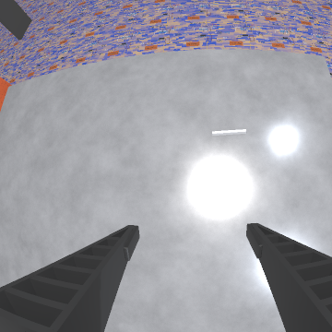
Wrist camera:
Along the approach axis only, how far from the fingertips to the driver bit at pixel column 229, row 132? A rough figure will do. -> Approx. 29cm
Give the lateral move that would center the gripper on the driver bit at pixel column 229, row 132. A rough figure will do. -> Right by 7cm
